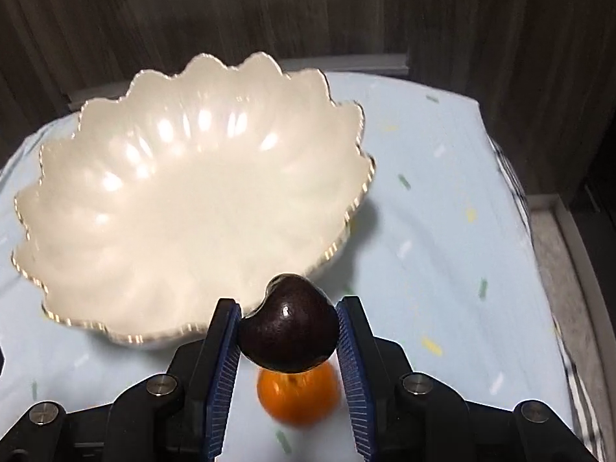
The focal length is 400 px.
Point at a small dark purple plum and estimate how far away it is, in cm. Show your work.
Position in the image: (290, 332)
Edges: (259, 306), (329, 357)
Apparent span = sqrt((329 - 259)^2 + (357 - 306)^2) = 87 px
Physical span: about 2.4 cm
Distance from the camera = focal length * physical span / apparent span = 400 * 2.4 / 87 = 11.0 cm
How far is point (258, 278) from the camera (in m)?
0.277
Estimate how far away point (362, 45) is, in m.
0.540
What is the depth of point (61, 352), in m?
0.258
